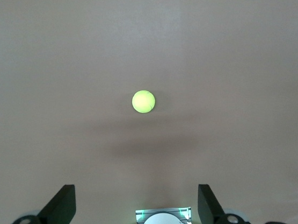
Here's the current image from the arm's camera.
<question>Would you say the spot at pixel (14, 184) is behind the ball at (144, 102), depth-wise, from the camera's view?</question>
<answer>yep</answer>
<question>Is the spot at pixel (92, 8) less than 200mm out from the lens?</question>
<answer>nope</answer>
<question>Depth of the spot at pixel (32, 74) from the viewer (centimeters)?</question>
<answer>61.0</answer>
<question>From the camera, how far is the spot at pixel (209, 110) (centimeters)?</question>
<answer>63.6</answer>
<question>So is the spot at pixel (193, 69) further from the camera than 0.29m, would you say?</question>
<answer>yep</answer>
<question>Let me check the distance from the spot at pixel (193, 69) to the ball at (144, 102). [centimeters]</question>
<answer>17.6</answer>
